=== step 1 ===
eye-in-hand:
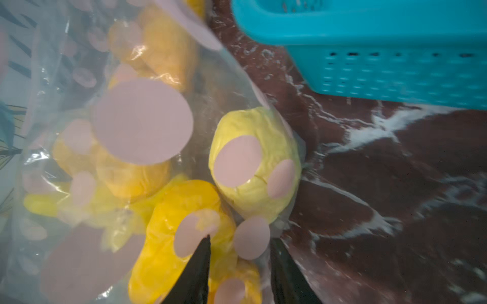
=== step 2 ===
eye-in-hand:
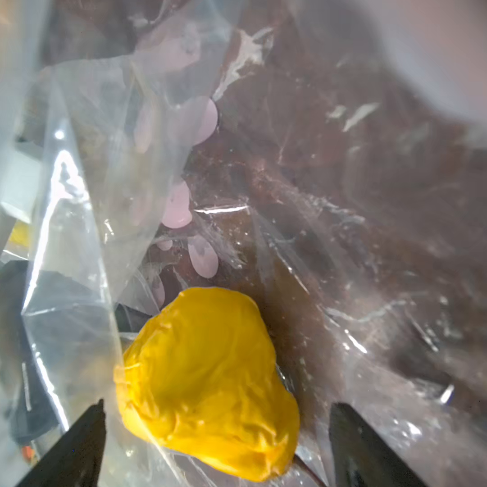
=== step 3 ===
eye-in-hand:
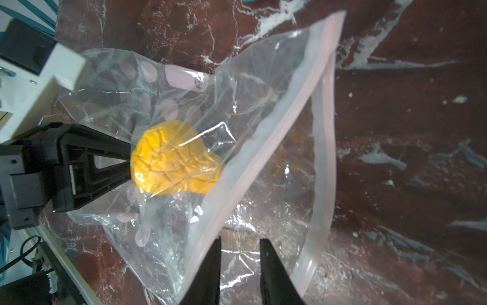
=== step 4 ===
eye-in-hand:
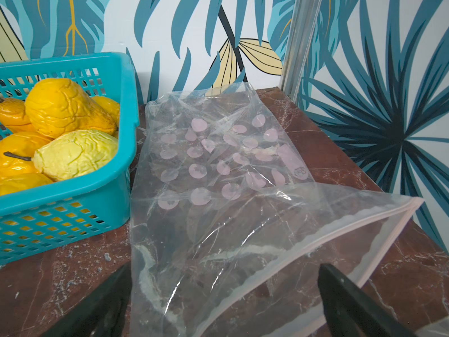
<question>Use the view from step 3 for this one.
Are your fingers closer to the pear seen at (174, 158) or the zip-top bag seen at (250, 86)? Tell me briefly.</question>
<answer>The pear is nearest.</answer>
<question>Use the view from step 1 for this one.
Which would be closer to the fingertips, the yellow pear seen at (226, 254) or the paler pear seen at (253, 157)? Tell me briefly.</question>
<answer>Closest is the yellow pear.</answer>
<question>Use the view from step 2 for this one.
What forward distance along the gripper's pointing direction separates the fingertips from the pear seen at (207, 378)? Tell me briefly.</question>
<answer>Around 0.021 m to go.</answer>
